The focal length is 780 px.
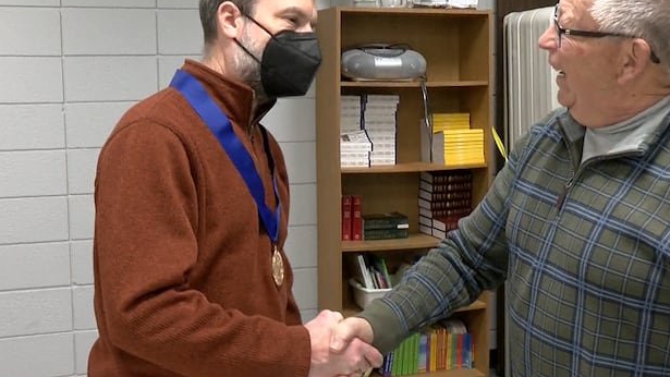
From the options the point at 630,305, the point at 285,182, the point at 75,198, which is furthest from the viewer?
the point at 75,198

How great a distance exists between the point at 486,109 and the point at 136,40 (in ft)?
5.55

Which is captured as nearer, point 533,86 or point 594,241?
point 594,241

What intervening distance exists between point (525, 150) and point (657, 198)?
1.30 ft

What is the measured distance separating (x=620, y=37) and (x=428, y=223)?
259 cm

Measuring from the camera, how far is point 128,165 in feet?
4.97

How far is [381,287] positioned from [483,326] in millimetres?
576

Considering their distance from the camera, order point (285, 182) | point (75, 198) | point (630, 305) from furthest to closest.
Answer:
point (75, 198) → point (285, 182) → point (630, 305)

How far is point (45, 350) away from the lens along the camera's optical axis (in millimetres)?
3595

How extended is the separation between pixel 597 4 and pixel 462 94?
2.62 meters

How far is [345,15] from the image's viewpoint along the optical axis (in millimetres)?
3858

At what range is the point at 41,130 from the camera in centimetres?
348

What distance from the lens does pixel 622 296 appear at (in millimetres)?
1442

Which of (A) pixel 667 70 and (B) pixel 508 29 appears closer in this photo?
(A) pixel 667 70

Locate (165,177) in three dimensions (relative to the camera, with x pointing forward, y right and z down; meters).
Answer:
(1.51, -0.33, -0.02)

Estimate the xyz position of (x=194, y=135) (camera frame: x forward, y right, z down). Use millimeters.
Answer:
(1620, -289, -109)

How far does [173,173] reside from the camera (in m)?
1.54

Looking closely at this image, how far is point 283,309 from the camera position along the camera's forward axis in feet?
6.08

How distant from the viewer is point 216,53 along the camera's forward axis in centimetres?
188

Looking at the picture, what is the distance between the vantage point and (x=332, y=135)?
3650mm

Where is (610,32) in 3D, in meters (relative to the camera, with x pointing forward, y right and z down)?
(1.47, 0.52, -0.29)

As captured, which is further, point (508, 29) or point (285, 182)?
point (508, 29)

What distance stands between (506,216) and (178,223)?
774mm
